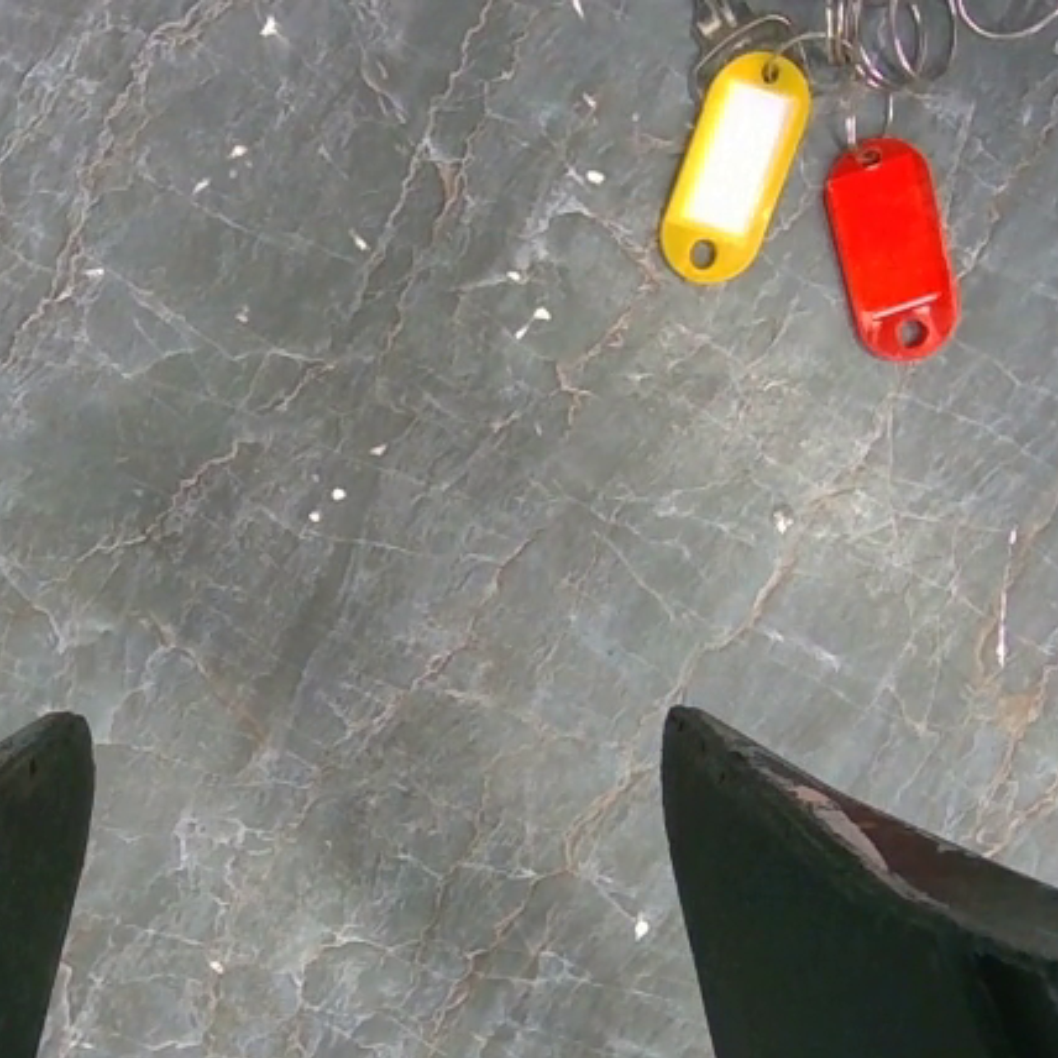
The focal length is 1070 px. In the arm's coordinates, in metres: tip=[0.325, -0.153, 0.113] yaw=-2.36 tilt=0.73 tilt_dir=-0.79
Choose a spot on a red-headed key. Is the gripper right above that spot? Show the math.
Red-headed key: at (881, 191)
Spot straight below the gripper: (376, 607)
Offset right in the image ≈ 0.112 m
Offset up in the image ≈ 0.092 m
Image right, in the arm's axes = (cos(yaw), sin(yaw)) = (cos(-2.36), sin(-2.36)) = (-0.710, -0.704)
Image up, in the arm's axes = (-sin(yaw), cos(yaw)) = (0.704, -0.710)
Move = offset right × image right + offset up × image up = 0.112 × (-0.710, -0.704) + 0.092 × (0.704, -0.710) = (-0.015, -0.144) m
Goal = tip + move = (0.325, -0.153) + (-0.015, -0.144) = (0.310, -0.297) m
Distance to move = √((-0.015)² + (-0.144)²) = 0.145 m
Lined up (within 0.02 m)? 0.145 ≥ 0.02, so no
